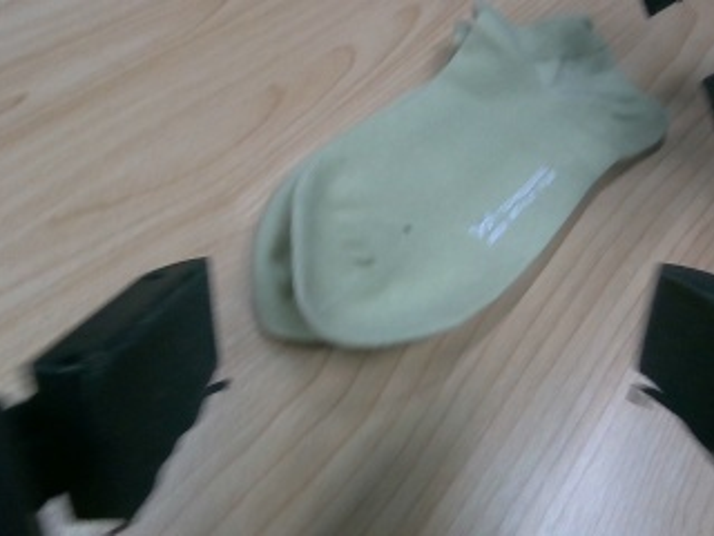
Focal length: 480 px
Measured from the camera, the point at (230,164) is 18 centimetres away.
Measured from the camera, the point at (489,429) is 14 centimetres away.
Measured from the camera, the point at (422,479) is 13 centimetres away.
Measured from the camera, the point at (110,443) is 6 centimetres away.
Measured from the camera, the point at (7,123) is 18 centimetres away.
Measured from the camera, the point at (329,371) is 15 centimetres away.
